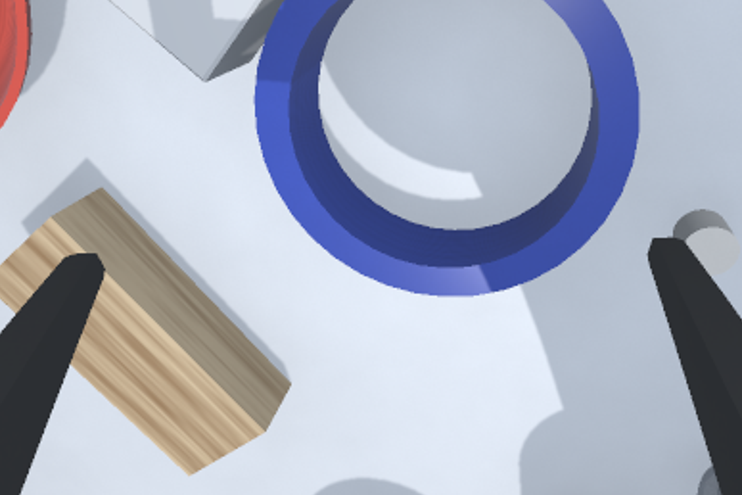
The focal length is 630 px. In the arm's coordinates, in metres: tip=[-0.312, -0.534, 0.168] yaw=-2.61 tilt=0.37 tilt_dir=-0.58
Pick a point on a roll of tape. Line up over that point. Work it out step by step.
Roll of tape: pixel (392, 235)
Where the gripper would land: (430, 143)
Gap right in the image ≈ -0.009 m
Gap up in the image ≈ -0.024 m
Image right, in the arm's axes = (cos(yaw), sin(yaw)) = (cos(-2.61), sin(-2.61)) = (-0.862, -0.507)
Image up, in the arm's axes = (-sin(yaw), cos(yaw)) = (0.507, -0.862)
Move = gap right · image right + gap up · image up = -0.009 · (-0.862, -0.507) + (-0.024) · (0.507, -0.862) = (-0.004, 0.025) m
New position = tip + move = (-0.312, -0.534) + (-0.004, 0.025) = (-0.316, -0.509) m
Length of the move = √((-0.004)² + 0.025²) = 0.025 m
Lined up already (within 0.02 m)? 0.025 ≥ 0.02, so no
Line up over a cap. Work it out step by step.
Cap: pixel (708, 240)
Where the gripper would land: (430, 143)
Gap right in the image ≈ 0.075 m
Gap up in the image ≈ -0.020 m
Image right, in the arm's axes = (cos(yaw), sin(yaw)) = (cos(-2.61), sin(-2.61)) = (-0.862, -0.507)
Image up, in the arm's axes = (-sin(yaw), cos(yaw)) = (0.507, -0.862)
Move = gap right · image right + gap up · image up = 0.075 · (-0.862, -0.507) + (-0.020) · (0.507, -0.862) = (-0.075, -0.021) m
New position = tip + move = (-0.312, -0.534) + (-0.075, -0.021) = (-0.387, -0.555) m
Length of the move = √((-0.075)² + (-0.021)²) = 0.078 m
Lined up already (within 0.02 m)? 0.078 ≥ 0.02, so no
